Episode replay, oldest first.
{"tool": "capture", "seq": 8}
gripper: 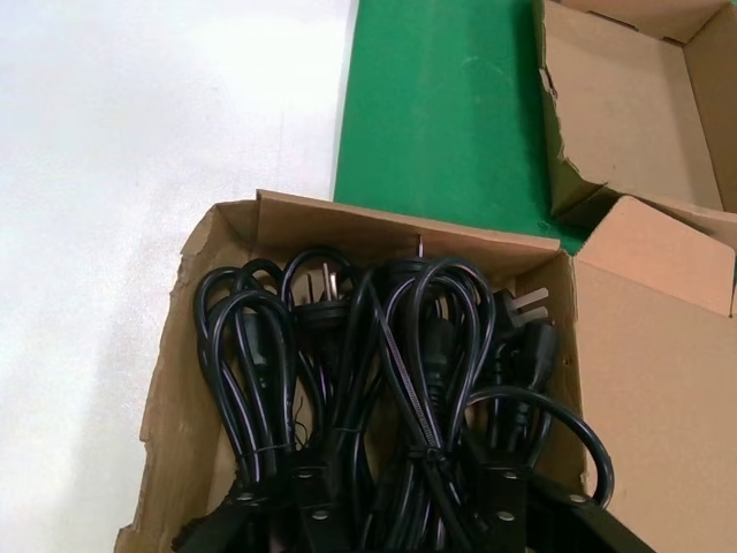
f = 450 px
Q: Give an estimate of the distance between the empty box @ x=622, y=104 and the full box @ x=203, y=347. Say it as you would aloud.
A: Sixteen inches
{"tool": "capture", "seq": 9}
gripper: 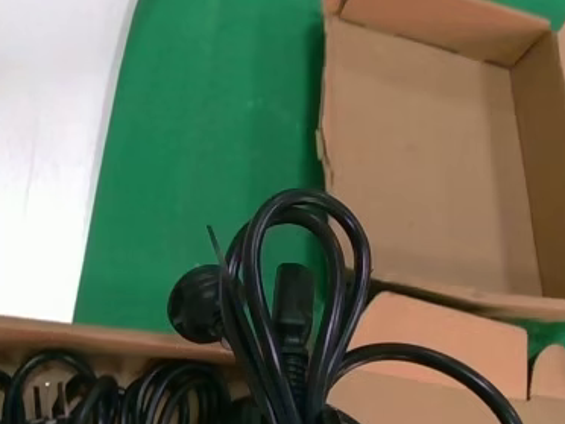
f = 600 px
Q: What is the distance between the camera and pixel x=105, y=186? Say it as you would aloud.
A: Fifteen inches
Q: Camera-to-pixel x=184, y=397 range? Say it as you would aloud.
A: Thirteen inches
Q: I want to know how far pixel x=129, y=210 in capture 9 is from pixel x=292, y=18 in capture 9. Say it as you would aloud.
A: Nine inches
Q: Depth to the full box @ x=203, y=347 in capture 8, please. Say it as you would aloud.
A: Nine inches
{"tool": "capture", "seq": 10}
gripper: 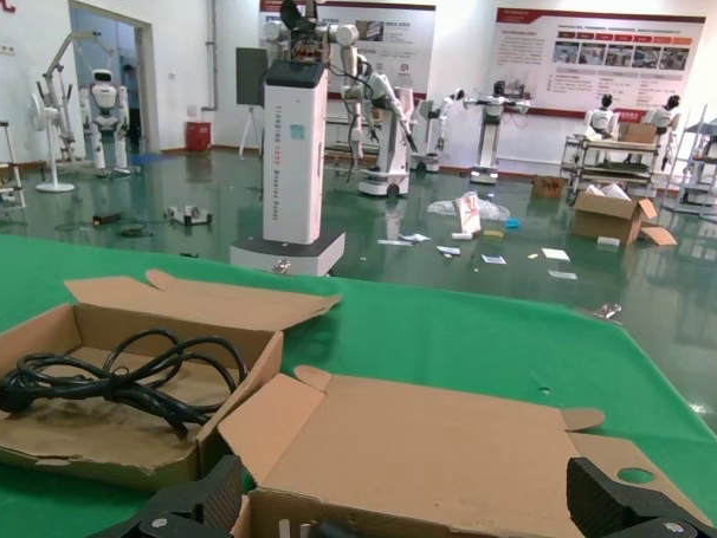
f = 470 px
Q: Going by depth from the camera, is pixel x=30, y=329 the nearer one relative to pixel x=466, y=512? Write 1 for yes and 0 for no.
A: 0
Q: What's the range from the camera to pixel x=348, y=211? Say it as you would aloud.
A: One hundred eighty-two inches
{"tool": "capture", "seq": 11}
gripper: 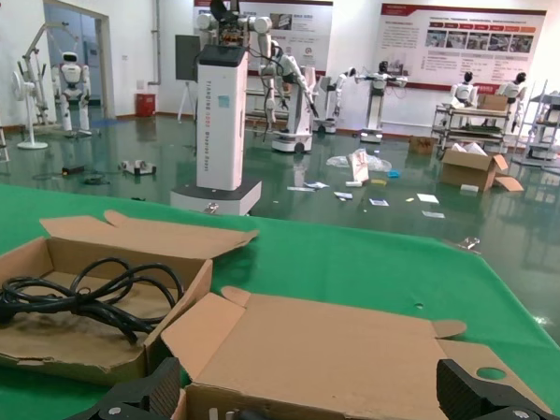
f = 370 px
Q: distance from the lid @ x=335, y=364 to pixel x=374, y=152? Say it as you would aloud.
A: Two hundred twenty-seven inches
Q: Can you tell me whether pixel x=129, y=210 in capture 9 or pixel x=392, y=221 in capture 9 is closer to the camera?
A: Pixel x=129, y=210 in capture 9
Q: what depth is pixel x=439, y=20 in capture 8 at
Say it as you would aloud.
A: Fifteen inches
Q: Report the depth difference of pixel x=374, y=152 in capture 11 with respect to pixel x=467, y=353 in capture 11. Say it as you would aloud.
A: Two hundred thirteen inches
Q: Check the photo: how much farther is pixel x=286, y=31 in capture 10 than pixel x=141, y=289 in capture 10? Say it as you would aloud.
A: Seventy-two inches
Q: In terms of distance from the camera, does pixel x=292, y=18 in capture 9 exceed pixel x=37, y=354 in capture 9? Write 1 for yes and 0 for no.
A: 1
